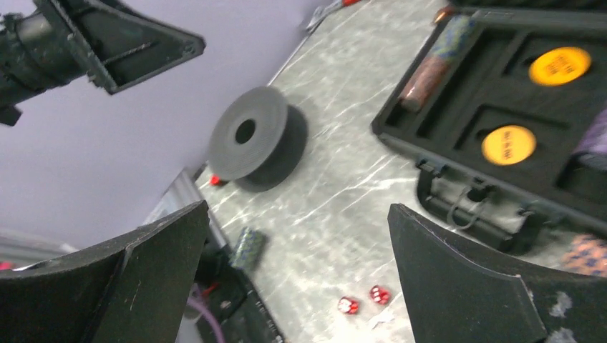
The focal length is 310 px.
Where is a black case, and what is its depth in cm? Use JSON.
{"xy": [485, 98], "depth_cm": 36.6}
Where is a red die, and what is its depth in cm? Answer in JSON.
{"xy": [380, 294], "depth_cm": 38.6}
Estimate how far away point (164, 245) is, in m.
0.10
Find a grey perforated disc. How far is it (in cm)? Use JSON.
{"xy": [243, 142], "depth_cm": 59.0}
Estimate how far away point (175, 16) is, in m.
0.60
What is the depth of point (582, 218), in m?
0.27
